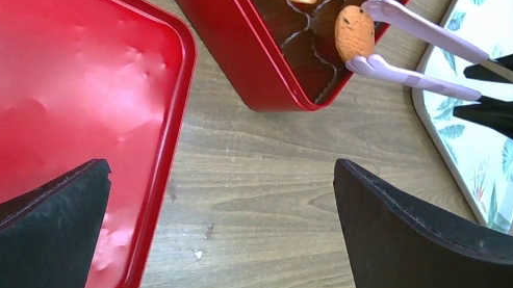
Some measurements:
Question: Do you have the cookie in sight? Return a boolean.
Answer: true

